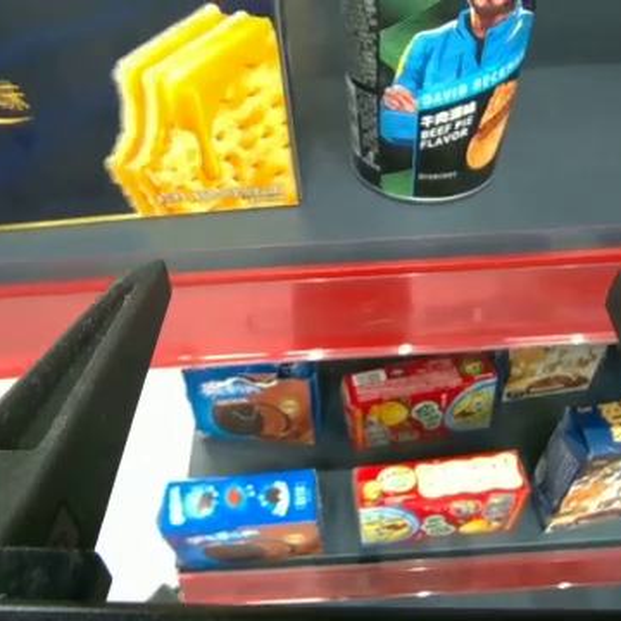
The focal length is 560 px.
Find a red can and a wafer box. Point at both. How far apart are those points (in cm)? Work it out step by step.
Red can: pixel (459, 494), depth ~ 52.4 cm
Wafer box: pixel (45, 112), depth ~ 22.8 cm
Difference across the image ~ 33.9 cm
Depth difference = 52.4 - 22.8 = 29.6 cm
Total distance = sqrt(difference across the image**2 + depth difference**2) = sqrt(33.9**2 + 29.6**2) = 45.0 cm
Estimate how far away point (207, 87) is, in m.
0.227
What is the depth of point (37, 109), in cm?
22.6
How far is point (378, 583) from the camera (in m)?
0.578
